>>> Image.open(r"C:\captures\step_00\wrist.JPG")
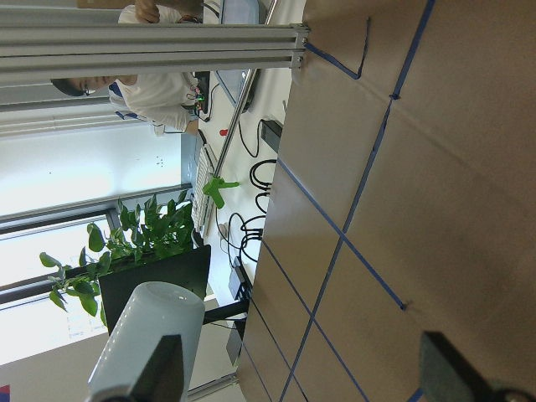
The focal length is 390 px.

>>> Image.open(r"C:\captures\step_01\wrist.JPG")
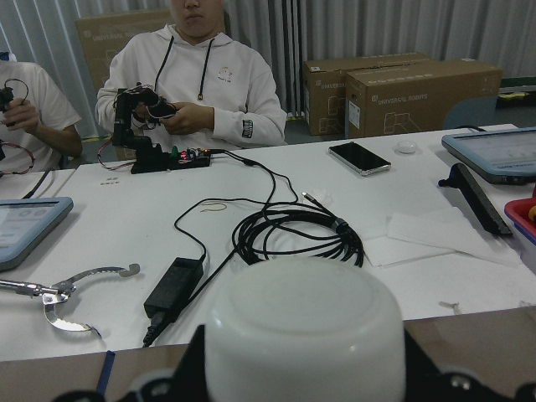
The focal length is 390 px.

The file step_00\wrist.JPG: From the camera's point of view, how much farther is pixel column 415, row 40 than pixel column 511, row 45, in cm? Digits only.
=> 9.3
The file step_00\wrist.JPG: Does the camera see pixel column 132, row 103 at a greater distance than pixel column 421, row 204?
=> Yes
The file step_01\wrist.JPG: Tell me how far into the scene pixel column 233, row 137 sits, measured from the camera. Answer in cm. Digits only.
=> 121.8
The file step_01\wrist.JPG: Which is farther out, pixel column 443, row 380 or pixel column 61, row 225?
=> pixel column 61, row 225
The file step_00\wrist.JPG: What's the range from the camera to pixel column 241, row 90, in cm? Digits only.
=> 98.9
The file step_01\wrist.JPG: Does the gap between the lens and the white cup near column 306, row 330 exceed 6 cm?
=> Yes
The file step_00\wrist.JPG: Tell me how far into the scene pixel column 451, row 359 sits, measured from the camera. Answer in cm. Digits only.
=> 12.2
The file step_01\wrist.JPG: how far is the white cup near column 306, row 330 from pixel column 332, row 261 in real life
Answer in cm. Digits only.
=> 3.8
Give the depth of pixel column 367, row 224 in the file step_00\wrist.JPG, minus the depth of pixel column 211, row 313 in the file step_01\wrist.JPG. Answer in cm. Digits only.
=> 47.8
